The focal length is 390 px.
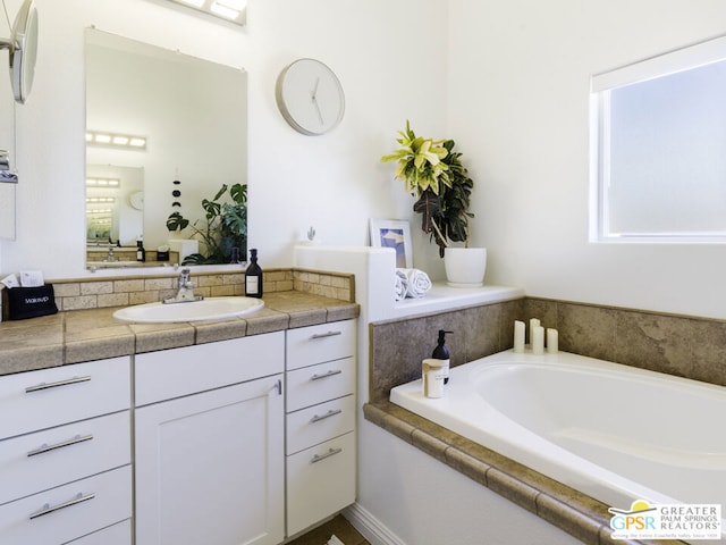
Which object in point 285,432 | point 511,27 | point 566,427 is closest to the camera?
point 285,432

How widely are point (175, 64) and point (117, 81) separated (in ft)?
0.83

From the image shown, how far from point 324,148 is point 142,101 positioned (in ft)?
2.97

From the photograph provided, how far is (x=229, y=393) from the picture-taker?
52.0 inches

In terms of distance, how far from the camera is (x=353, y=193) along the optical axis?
235 cm

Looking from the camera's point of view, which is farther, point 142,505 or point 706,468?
point 706,468

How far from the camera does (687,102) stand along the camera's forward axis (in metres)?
1.80

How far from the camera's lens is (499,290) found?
225 centimetres

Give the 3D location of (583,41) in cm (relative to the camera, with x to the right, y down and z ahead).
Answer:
(115, -120, 205)

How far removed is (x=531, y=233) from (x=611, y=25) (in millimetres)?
1083

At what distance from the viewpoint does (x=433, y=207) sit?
2400 mm

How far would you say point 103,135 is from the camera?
1.57 meters

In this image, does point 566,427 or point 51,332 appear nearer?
point 51,332

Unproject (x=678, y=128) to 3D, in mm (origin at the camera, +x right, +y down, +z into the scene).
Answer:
(1468, -667, 1832)

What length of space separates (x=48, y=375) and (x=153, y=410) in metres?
0.29

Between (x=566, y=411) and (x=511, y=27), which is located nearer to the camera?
(x=566, y=411)

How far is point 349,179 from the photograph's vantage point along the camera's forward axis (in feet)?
7.64

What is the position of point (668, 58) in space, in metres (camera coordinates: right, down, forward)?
(1.38, -0.96, 1.77)

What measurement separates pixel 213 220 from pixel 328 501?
1.32 metres

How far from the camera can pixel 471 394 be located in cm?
160

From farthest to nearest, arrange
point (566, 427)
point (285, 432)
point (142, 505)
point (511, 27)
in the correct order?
point (511, 27) > point (566, 427) > point (285, 432) > point (142, 505)

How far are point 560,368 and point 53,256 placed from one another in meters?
2.26

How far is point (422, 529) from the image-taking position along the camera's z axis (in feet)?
4.68
